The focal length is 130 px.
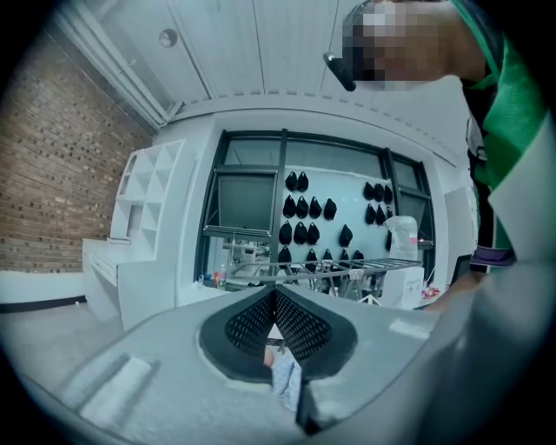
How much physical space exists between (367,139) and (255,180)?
1.812 meters

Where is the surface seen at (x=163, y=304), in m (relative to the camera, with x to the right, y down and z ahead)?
(-1.018, 0.802, 0.868)

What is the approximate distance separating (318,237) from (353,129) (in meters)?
1.601

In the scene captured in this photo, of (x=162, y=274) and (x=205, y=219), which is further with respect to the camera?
(x=205, y=219)

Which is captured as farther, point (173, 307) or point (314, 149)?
point (314, 149)

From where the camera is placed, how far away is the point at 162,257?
919mm

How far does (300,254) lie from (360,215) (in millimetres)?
948

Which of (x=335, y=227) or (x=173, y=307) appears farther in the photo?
(x=335, y=227)

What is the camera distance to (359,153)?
1.783 meters

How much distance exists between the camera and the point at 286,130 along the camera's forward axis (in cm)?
168.3

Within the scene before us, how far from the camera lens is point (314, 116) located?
142.4cm

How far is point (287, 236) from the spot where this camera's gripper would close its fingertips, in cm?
136.4

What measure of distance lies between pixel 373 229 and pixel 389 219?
410mm

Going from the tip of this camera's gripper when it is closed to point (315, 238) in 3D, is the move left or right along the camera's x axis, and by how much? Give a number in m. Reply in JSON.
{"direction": "right", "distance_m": 0.467}

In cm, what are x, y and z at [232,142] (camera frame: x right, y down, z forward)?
(-67.2, -124.0, 190.8)

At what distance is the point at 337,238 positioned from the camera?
150.5 centimetres

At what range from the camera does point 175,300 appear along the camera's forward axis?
1.055 m

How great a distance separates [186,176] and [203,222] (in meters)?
0.596

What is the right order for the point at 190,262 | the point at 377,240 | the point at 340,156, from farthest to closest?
the point at 340,156
the point at 377,240
the point at 190,262

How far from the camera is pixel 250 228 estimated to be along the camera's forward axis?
1.797 metres

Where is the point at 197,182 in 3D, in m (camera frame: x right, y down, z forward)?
(-0.870, -0.415, 1.353)

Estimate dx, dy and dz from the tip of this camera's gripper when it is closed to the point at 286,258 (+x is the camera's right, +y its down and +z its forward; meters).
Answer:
(0.130, 0.396, 1.309)

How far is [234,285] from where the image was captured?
4.874 ft

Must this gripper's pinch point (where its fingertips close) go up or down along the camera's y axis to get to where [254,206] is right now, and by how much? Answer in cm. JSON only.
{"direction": "up", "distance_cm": 21.4}

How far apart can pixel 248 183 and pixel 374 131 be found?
197.3 centimetres

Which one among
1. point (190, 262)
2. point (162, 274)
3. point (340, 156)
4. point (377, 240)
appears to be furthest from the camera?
point (340, 156)

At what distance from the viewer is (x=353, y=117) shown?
4.493 feet
